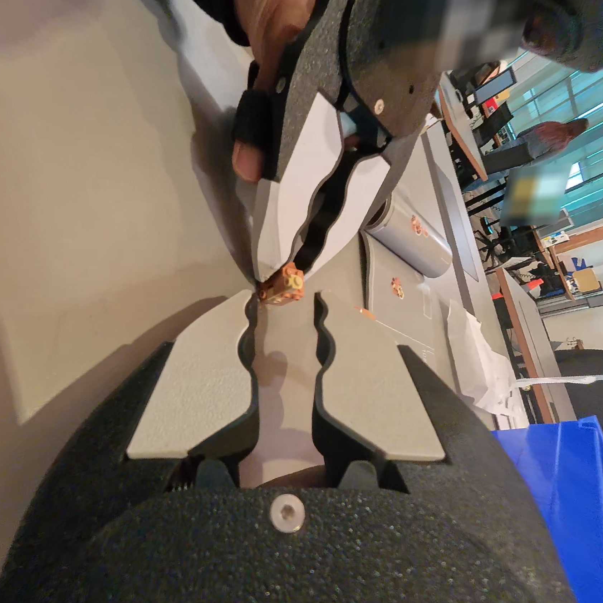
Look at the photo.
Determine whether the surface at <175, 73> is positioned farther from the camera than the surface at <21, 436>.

yes

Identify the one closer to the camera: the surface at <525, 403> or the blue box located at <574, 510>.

the blue box located at <574, 510>

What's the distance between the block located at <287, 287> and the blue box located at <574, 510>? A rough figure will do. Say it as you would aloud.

two hundred fifteen millimetres

